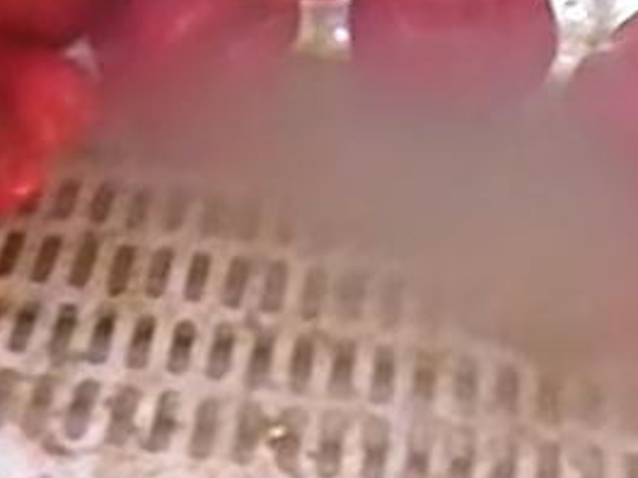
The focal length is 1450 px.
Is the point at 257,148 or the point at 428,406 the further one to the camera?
the point at 257,148

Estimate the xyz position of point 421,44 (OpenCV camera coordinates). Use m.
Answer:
(0.042, -0.080, 0.602)

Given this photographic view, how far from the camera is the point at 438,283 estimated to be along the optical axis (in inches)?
22.99

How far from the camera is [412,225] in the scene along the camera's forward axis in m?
0.60

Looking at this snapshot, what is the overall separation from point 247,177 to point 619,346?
0.17 m

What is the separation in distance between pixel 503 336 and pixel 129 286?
150mm

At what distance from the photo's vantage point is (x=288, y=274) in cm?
59.6

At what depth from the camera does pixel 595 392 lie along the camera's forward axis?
1.832 feet

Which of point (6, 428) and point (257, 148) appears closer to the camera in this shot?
point (6, 428)

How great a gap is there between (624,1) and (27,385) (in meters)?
0.30

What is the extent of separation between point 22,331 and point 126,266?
0.171ft

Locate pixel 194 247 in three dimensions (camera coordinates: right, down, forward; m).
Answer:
(-0.052, 0.004, 0.601)

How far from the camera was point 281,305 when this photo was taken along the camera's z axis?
58.4cm

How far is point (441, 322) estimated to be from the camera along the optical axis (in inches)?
22.74

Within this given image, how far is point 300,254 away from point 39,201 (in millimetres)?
111

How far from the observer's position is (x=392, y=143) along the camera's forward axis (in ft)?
2.01

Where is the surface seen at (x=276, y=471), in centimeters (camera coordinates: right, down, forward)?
(-1.6, 8.5, 53.1)

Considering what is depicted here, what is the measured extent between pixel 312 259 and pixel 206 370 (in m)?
0.07

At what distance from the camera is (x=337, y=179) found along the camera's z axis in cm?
61.0

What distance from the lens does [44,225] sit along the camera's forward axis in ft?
1.96
